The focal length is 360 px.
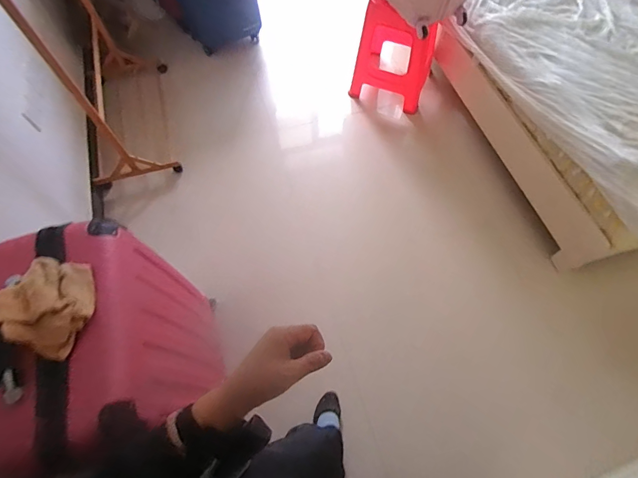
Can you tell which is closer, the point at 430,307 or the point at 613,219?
the point at 613,219

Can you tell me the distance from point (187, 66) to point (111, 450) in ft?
6.29

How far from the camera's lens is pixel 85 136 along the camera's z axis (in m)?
1.65

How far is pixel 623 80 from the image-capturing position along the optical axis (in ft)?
4.29

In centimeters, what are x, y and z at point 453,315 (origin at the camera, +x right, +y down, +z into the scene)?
(83.8, 47.4, 215.6)

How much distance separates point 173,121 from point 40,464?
65.92 inches

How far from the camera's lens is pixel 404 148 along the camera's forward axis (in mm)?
2333

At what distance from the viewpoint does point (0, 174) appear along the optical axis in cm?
148.6

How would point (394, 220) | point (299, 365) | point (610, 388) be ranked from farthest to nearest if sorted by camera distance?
point (394, 220), point (610, 388), point (299, 365)

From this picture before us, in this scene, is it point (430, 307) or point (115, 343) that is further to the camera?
point (430, 307)

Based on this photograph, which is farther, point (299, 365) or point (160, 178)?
point (160, 178)

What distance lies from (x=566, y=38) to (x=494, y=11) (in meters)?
0.33

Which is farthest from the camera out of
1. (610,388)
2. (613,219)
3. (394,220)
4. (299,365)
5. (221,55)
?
(394,220)

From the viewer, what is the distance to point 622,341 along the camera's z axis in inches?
69.11

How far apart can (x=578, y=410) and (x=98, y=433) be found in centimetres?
178.1

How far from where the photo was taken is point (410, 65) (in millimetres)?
1682

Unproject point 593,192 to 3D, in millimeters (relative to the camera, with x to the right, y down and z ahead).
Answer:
(958, -160, 1171)

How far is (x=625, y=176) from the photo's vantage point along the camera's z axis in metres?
1.05

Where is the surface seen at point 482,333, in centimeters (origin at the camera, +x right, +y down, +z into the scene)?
(97.5, 55.9, 205.5)

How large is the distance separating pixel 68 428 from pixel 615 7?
236.5cm

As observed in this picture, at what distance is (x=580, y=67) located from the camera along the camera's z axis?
53.52 inches

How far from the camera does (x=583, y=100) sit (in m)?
1.28

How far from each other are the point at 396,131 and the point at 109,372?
6.769ft
